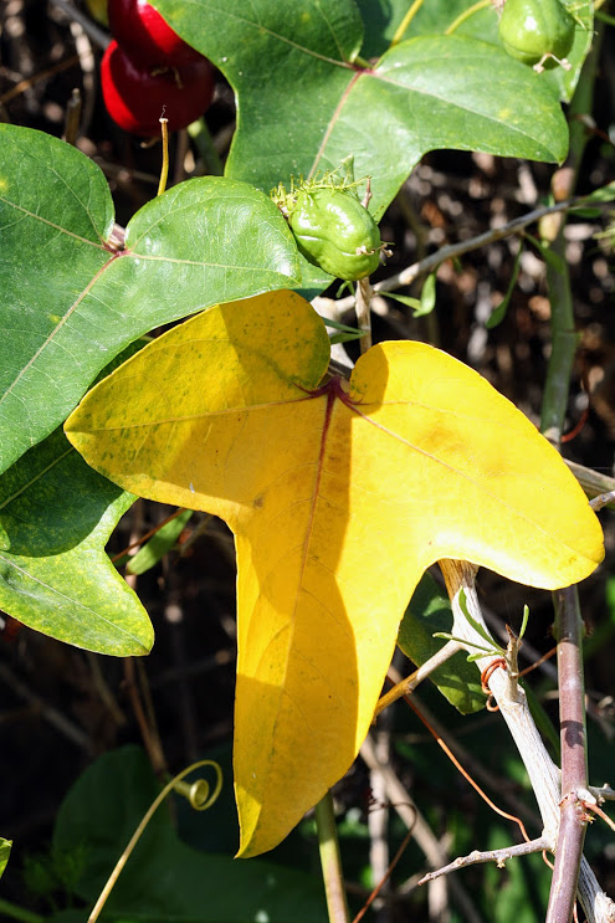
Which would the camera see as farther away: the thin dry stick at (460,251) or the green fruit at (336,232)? the thin dry stick
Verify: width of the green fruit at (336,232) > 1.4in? no
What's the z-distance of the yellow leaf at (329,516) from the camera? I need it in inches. about 7.9in
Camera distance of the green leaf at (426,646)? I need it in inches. about 8.6in
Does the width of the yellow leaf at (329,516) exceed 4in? no
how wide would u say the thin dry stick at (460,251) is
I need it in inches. about 0.1in
